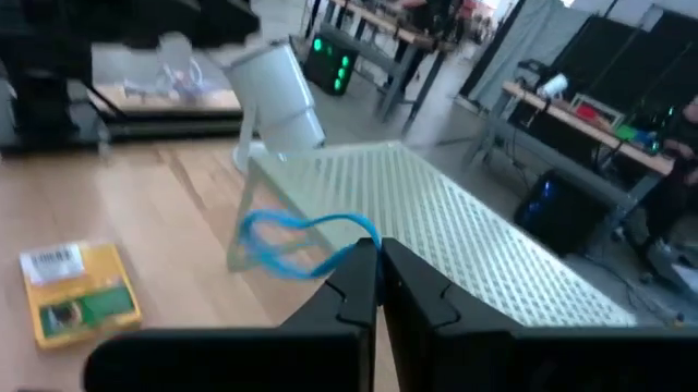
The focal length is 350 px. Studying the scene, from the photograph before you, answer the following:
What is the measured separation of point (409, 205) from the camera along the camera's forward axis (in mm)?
355

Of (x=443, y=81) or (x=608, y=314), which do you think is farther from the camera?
(x=443, y=81)

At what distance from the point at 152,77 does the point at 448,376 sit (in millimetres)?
777

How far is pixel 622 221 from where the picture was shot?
2.494 meters

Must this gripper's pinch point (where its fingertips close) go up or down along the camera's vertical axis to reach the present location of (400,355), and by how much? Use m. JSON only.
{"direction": "down", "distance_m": 0.019}

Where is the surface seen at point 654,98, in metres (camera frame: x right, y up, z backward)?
(2.288, 0.713, -2.615)

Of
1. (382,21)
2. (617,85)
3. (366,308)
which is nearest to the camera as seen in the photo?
(366,308)

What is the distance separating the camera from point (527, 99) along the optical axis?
8.779ft

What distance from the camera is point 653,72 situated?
8.617ft

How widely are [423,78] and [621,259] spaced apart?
8.117 ft

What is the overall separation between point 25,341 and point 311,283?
25.8 cm

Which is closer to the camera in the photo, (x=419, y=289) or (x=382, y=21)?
(x=419, y=289)

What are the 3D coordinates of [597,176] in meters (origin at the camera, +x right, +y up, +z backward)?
(1.761, 0.122, -2.481)

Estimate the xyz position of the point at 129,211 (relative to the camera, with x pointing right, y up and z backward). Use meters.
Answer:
(-0.258, -0.021, -0.417)

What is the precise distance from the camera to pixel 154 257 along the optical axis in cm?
38.0

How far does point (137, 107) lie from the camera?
576mm

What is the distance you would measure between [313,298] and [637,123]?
10.908ft

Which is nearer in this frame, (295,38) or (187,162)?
(187,162)

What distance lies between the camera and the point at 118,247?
0.374 m

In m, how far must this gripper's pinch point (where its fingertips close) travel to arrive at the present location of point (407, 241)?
0.200

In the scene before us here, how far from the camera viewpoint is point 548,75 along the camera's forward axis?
9.261ft

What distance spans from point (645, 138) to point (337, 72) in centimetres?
255.3

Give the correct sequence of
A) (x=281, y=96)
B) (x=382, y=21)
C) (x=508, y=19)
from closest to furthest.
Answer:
(x=281, y=96) < (x=382, y=21) < (x=508, y=19)

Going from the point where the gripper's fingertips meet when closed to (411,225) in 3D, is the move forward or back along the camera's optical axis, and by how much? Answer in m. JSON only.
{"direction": "forward", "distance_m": 0.216}

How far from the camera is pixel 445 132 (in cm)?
391.6

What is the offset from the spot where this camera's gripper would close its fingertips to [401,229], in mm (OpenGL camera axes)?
(38, -13, -207)

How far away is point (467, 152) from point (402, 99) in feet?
2.842
